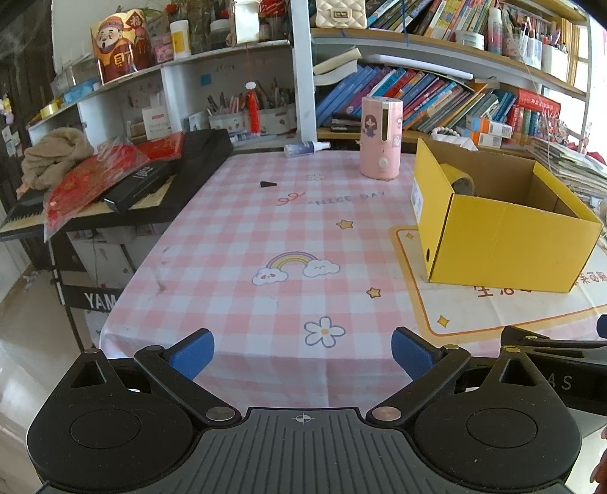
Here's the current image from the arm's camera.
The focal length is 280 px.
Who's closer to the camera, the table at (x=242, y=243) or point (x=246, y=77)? table at (x=242, y=243)
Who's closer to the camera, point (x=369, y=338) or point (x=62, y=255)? point (x=369, y=338)
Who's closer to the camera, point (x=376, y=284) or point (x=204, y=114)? point (x=376, y=284)
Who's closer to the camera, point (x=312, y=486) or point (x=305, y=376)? point (x=312, y=486)
